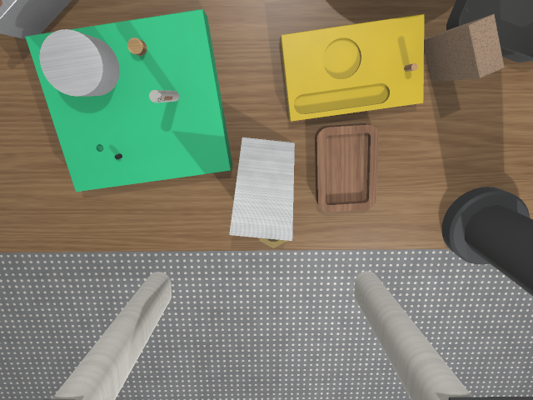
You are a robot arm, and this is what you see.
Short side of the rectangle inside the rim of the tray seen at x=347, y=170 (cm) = 4.7 centimeters
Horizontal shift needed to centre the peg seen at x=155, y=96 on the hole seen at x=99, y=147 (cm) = 9.3 centimeters
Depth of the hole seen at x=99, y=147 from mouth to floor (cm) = 0.4 centimeters
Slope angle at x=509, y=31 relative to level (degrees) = 0 degrees
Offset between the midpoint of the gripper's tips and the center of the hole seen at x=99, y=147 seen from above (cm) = 16.5 centimeters
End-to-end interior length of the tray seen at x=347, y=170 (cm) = 7.6 centimeters
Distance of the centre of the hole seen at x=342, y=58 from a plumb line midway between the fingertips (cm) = 13.1 centimeters
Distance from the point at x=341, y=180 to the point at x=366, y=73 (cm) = 11.1 centimeters
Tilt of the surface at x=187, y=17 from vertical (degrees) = 90 degrees
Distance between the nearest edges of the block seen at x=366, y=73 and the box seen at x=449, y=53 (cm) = 0.7 centimeters
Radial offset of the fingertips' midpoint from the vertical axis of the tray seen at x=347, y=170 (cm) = 9.0 centimeters
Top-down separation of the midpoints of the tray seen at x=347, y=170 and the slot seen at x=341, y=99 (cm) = 7.4 centimeters
